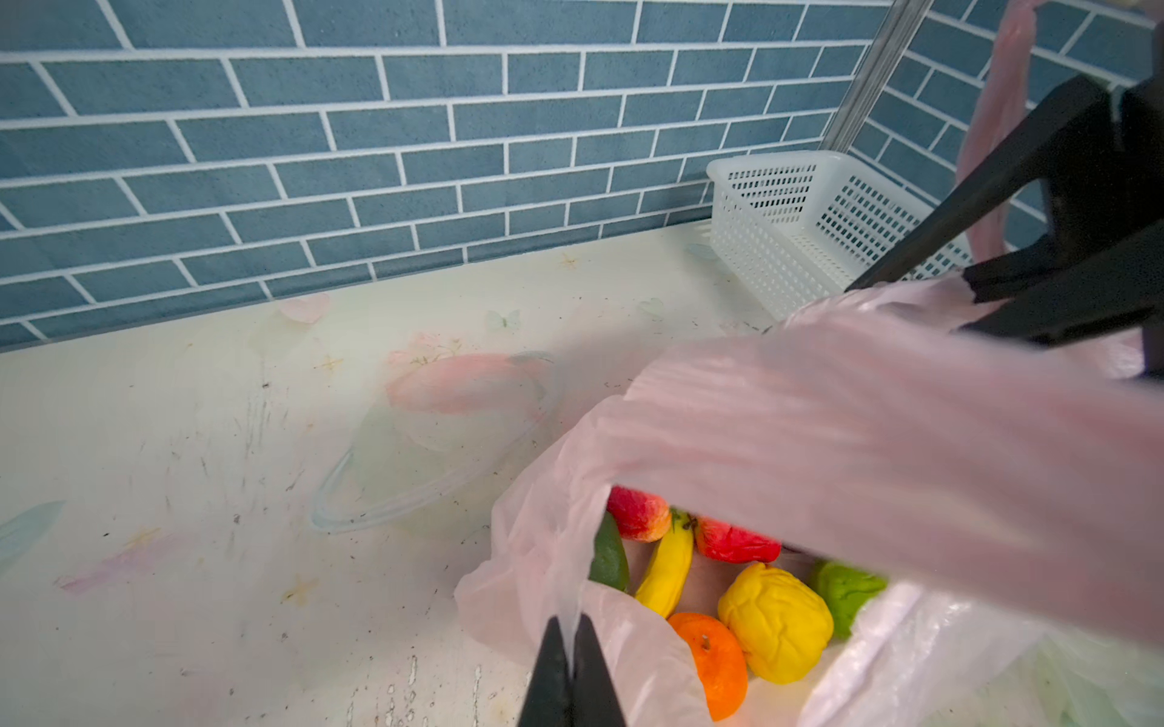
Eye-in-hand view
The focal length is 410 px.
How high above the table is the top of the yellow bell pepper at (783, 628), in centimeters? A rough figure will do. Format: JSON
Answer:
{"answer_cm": 8}
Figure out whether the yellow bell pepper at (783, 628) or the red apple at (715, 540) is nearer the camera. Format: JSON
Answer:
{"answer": "yellow bell pepper"}
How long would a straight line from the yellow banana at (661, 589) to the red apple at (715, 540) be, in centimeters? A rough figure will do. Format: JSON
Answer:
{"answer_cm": 6}
